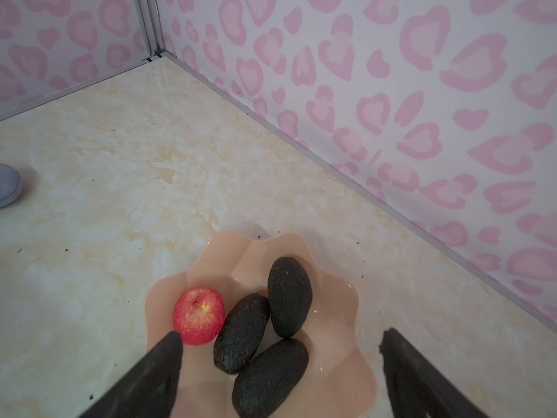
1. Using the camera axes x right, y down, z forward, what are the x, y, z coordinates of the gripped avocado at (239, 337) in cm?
(-4.4, 13.1, 25.5)
